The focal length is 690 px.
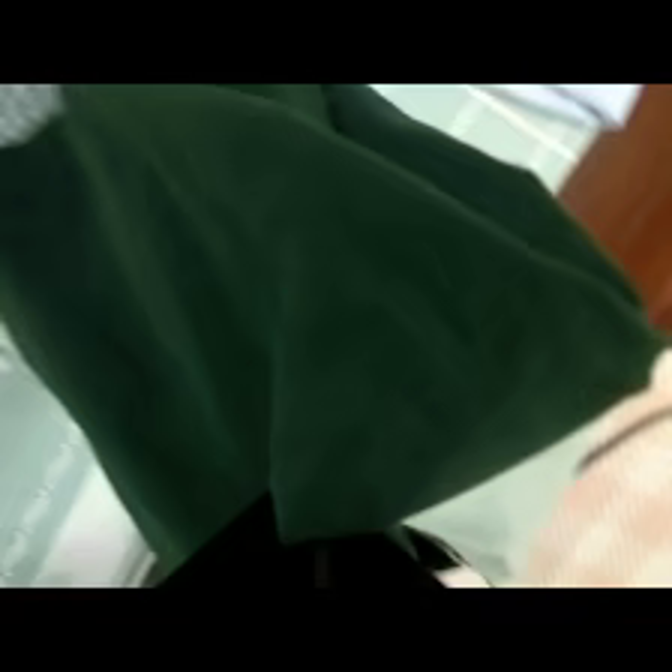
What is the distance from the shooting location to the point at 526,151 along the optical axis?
41.2cm

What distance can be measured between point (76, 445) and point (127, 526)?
2.52 inches

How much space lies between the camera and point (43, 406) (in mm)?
417

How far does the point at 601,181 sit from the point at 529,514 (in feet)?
0.761

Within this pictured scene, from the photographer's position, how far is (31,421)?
419 mm

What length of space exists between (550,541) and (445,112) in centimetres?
31.0

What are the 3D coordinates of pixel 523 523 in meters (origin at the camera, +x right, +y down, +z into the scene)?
(0.167, 0.107, 0.498)

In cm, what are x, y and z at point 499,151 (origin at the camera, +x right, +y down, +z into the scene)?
(12.4, -13.4, 41.1)

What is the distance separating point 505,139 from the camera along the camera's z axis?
40.9 cm

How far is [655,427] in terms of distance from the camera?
48.3cm

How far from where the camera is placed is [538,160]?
0.415 metres

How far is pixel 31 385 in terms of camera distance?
0.413 m

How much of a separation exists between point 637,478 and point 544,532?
76 mm

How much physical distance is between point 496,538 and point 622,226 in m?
0.229

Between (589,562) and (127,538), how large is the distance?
33.4 centimetres

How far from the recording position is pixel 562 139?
413mm

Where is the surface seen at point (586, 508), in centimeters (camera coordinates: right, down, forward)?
(21.3, 9.6, 49.9)

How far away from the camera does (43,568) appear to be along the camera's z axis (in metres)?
0.449
